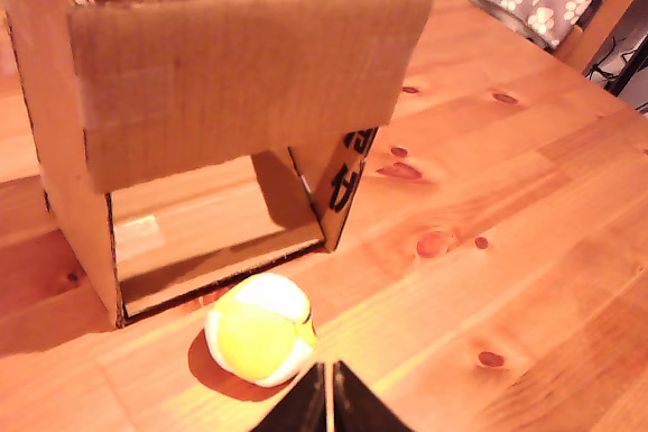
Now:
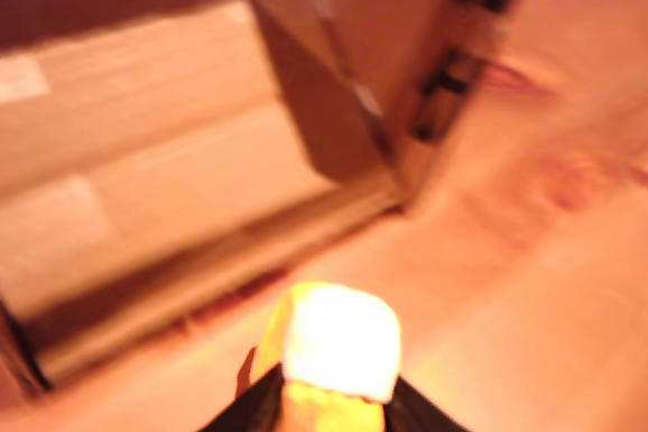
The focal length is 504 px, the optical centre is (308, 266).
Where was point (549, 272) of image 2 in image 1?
[407, 290]
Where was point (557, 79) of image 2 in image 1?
[439, 175]
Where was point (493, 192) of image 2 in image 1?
[383, 242]
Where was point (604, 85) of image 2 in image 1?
[470, 181]
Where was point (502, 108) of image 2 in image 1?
[399, 192]
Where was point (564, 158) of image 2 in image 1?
[431, 225]
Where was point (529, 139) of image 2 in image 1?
[412, 212]
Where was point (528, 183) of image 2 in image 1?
[405, 238]
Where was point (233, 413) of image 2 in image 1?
on the gripper
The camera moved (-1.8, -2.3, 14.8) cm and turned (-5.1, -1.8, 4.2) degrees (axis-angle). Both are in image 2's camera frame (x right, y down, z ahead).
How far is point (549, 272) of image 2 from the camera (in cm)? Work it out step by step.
In image 1: (407, 290)
Lens distortion: small
Corrected for the turn = (407, 290) rotated by (5.1, 1.8, -4.2) degrees = (423, 237)
Parallax in x = 423 - 549 = -126 px
Pixels from centre = 423 - 308 = 115 px
Depth = (focal length * move right - pixels from centre * move ahead) / parallax = (504 * (-1.8) - 115 * 14.8) / (-126) = (-907.2 - 1702) / (-126) = -2609.2 / (-126) = 20.7 cm
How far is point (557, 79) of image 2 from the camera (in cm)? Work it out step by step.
In image 1: (439, 175)
Lens distortion: small
Corrected for the turn = (439, 175) rotated by (5.1, 1.8, -4.2) degrees = (450, 116)
Parallax in x = 450 - 557 = -107 px
Pixels from centre = 450 - 308 = 142 px
Depth = (focal length * move right - pixels from centre * move ahead) / parallax = (504 * (-1.8) - 142 * 14.8) / (-107) = (-907.2 - 2101.6) / (-107) = -3008.8 / (-107) = 28.1 cm
